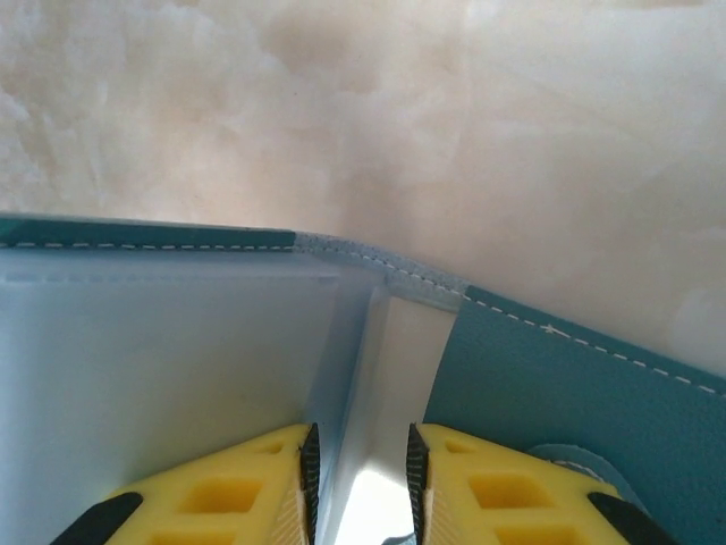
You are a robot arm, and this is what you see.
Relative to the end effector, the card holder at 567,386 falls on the right.
